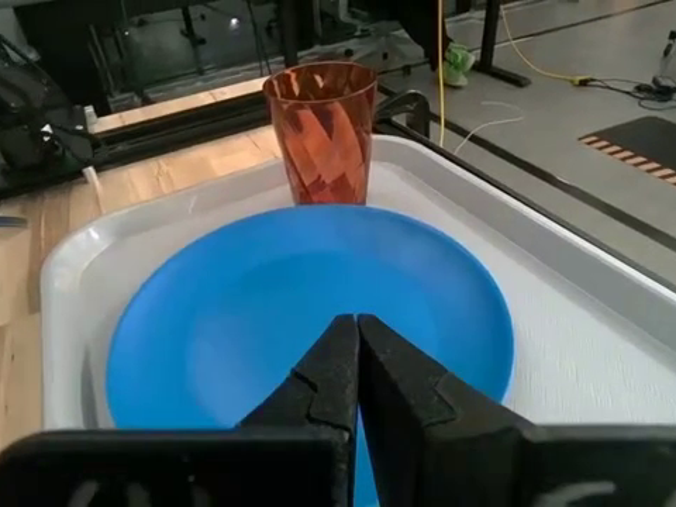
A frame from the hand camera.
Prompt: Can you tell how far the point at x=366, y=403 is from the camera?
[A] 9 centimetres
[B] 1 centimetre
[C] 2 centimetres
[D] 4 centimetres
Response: [A] 9 centimetres

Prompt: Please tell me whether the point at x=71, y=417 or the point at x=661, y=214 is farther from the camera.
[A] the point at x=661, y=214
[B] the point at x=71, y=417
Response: [A] the point at x=661, y=214

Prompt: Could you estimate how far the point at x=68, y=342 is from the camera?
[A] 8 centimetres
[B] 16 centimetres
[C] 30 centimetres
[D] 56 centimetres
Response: [C] 30 centimetres

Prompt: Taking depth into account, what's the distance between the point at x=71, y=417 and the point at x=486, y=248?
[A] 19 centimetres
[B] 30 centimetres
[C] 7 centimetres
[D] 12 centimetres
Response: [B] 30 centimetres

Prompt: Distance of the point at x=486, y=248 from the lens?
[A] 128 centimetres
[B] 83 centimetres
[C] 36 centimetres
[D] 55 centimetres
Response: [C] 36 centimetres

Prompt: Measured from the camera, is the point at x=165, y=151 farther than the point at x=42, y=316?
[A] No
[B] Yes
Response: [B] Yes

